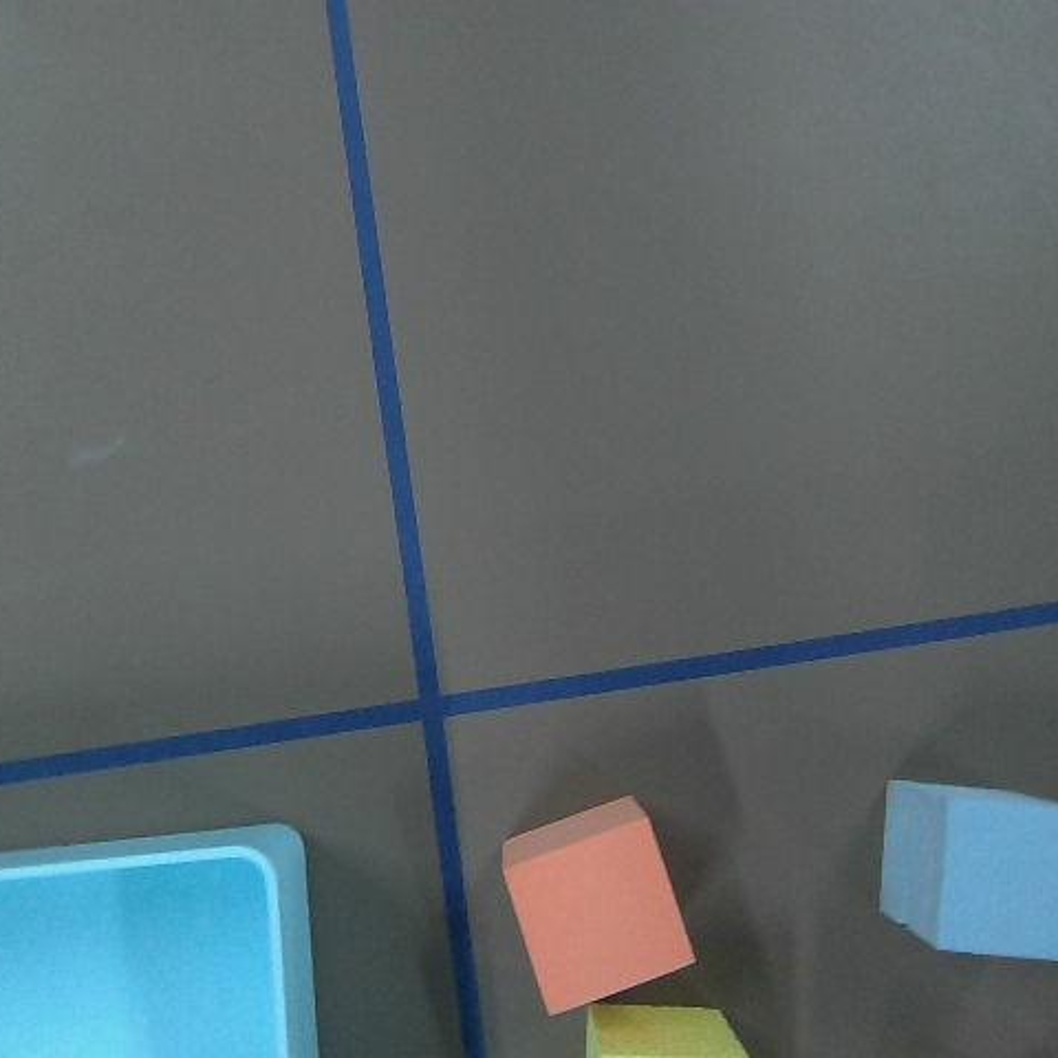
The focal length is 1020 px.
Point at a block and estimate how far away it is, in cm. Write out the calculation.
Location: (587, 876)
Edge pixels: (521, 928), (668, 879)
Size in pixels = sqrt((668 - 521)^2 + (928 - 879)^2) = 155 px
Actual size ≈ 6.2 cm
Distance from the camera = focal length * actual size / size in pixels = 1020 * 6.2 / 155 = 40.8 cm
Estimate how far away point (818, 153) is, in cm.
50.4
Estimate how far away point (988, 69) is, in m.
0.509
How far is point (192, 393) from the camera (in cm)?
49.1
